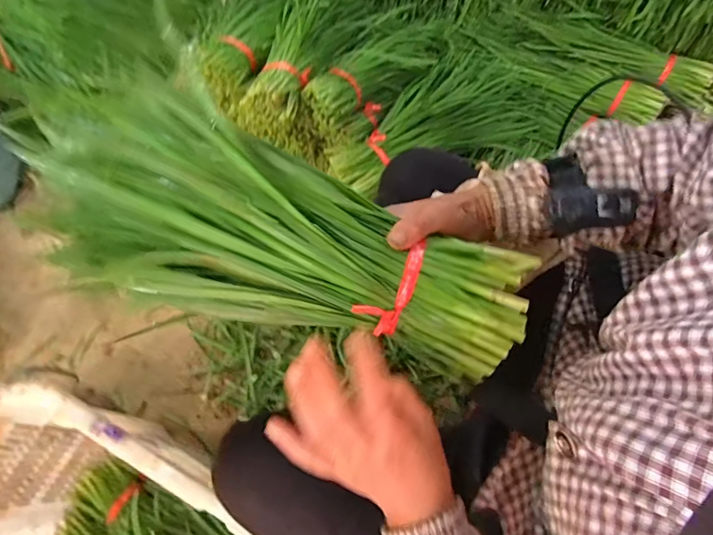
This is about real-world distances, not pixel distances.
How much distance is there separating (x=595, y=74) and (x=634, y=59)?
0.272ft

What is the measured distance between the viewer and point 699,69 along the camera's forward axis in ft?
3.17

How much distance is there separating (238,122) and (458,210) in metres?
0.66

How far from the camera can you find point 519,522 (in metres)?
0.40

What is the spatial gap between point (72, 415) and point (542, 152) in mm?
907

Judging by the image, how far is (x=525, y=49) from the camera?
1.03m

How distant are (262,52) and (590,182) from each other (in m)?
0.69

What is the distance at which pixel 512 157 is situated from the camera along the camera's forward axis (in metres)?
0.90

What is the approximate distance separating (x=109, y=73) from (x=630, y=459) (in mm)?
1292

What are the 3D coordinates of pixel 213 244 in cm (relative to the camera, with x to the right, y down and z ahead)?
(-10.7, -1.7, 34.5)

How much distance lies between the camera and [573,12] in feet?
3.29

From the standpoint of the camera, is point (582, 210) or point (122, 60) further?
point (122, 60)

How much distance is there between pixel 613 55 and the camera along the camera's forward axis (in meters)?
0.98

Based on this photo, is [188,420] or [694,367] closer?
[694,367]

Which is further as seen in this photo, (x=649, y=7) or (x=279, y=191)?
(x=649, y=7)

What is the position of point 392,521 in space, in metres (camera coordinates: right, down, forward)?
(0.026, 0.184, 0.332)

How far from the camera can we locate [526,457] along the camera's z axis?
1.356 ft

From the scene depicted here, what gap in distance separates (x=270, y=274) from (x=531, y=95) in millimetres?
829

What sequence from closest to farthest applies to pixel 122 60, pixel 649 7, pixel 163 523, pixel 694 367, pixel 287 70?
1. pixel 694 367
2. pixel 163 523
3. pixel 287 70
4. pixel 649 7
5. pixel 122 60

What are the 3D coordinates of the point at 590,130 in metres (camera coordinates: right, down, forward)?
(0.207, -0.121, 0.405)

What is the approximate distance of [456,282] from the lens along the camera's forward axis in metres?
0.35

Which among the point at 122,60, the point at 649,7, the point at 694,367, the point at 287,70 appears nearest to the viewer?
the point at 694,367

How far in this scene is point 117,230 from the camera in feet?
1.18
